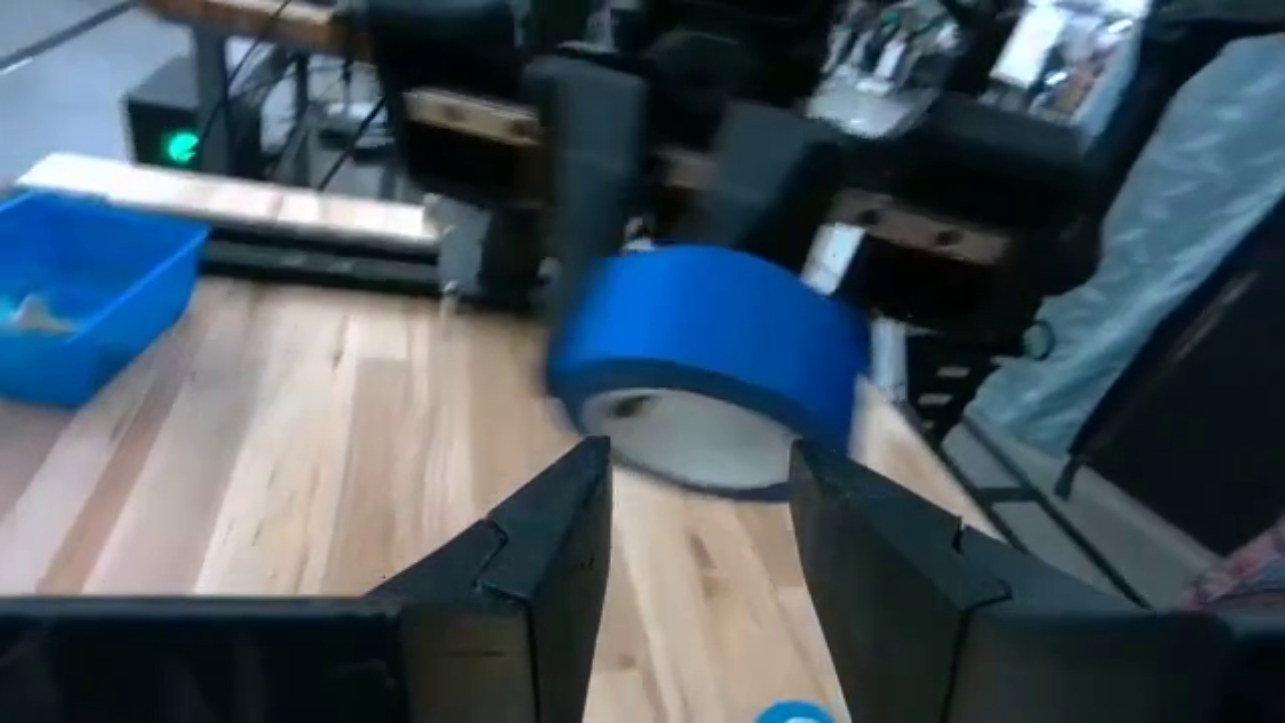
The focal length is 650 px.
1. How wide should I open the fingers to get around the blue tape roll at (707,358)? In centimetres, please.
Approx. 5.8 centimetres.
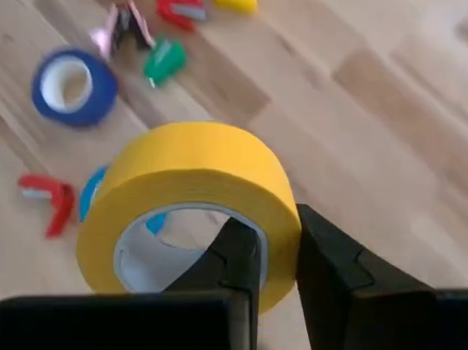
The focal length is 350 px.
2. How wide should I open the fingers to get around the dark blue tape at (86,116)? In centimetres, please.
Approx. 6.6 centimetres.
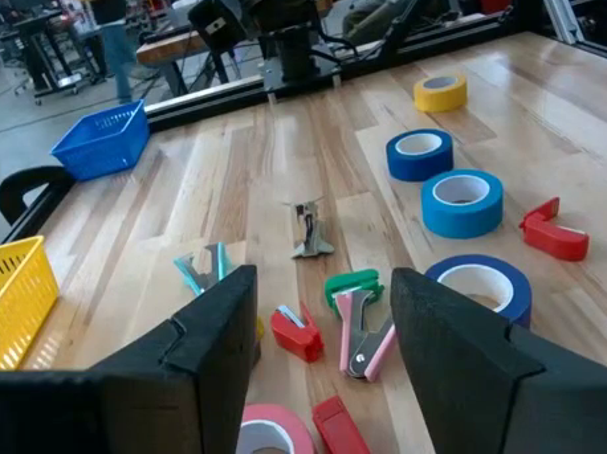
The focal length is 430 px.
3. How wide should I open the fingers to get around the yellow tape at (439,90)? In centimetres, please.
Approx. 5.7 centimetres.
